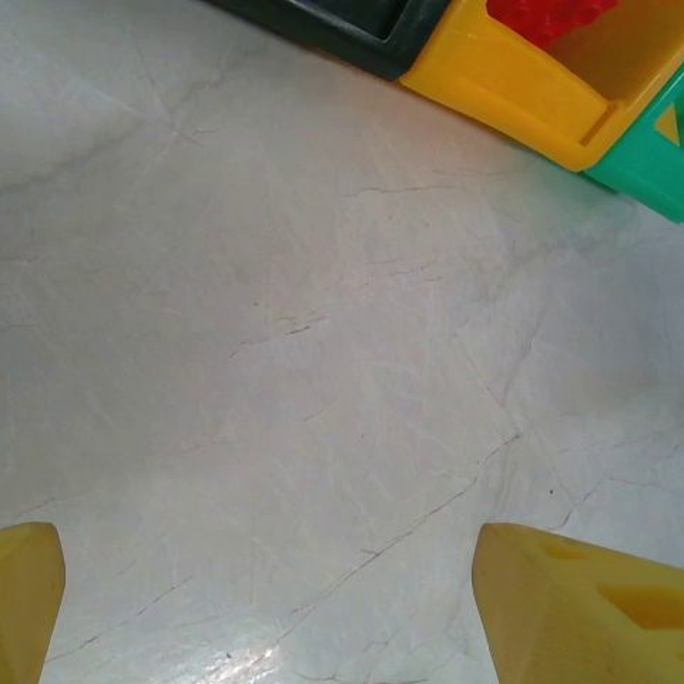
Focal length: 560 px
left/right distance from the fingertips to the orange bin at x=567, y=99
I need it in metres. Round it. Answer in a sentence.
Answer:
The left-right offset of the orange bin at x=567, y=99 with respect to the end effector is 0.12 m to the right.
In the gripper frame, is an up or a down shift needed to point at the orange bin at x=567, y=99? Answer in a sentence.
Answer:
In the end effector's frame, the vertical direction toward the orange bin at x=567, y=99 is up.
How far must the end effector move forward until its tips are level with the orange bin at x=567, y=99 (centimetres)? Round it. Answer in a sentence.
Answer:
Counting only the direction the gripper points, the orange bin at x=567, y=99 is ahead of the jaw tips by 17 cm.
